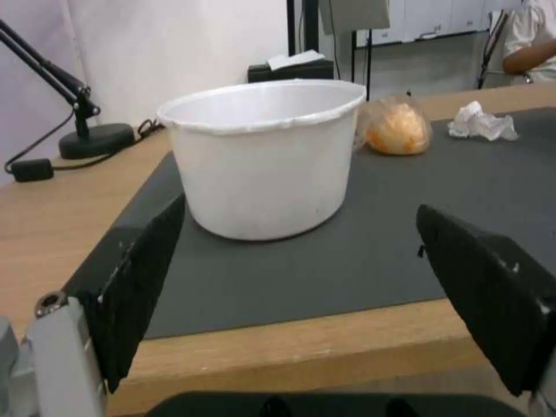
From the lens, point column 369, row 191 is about 337 millimetres away.
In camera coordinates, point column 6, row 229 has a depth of 332 millimetres.
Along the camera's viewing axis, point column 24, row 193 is 422 millimetres out.
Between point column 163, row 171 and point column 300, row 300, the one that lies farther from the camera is point column 163, row 171.
